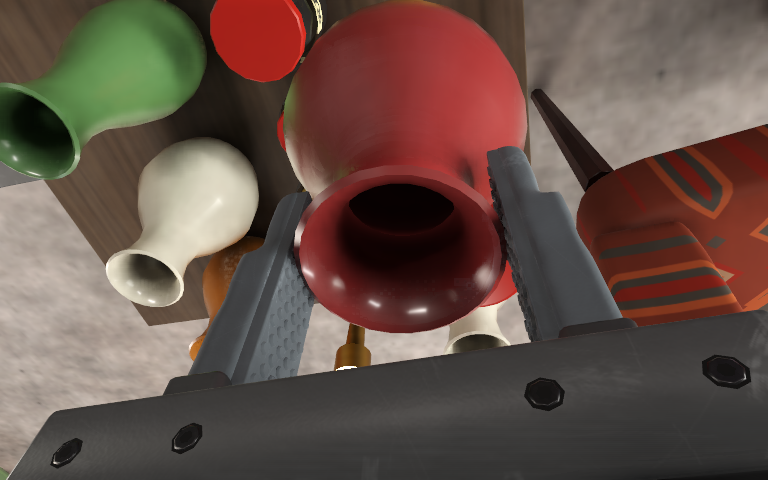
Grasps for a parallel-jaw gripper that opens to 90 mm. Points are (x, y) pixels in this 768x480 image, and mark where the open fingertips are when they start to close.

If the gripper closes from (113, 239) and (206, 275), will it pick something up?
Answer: Yes

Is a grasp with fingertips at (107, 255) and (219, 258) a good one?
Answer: Yes

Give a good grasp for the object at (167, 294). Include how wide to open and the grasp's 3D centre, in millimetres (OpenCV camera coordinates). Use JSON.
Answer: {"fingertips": [[120, 218], [212, 270]], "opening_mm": 77, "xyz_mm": [-166, 4, 369]}

